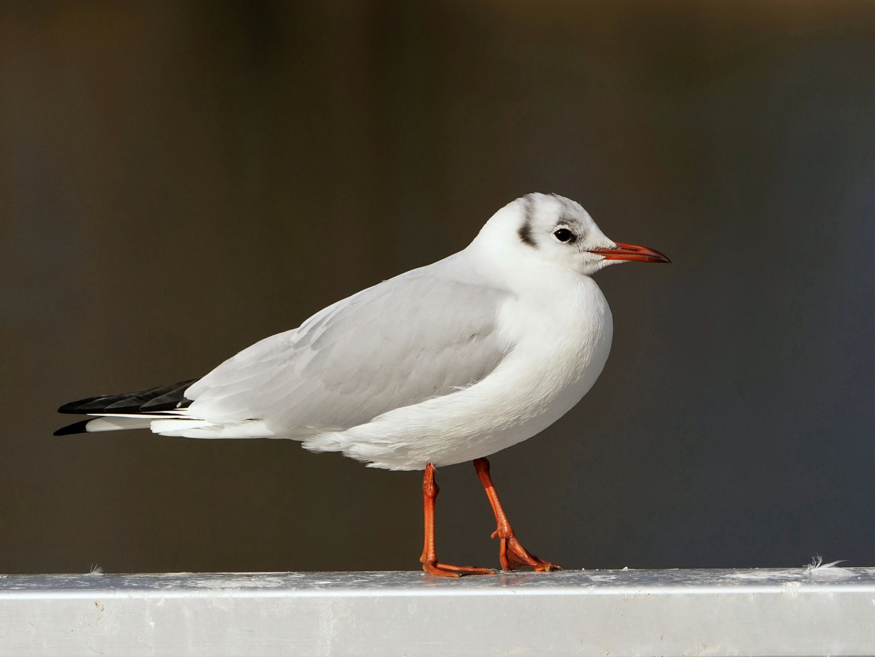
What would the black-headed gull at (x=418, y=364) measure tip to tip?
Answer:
13.8 inches
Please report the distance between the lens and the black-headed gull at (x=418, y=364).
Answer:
31.5 inches
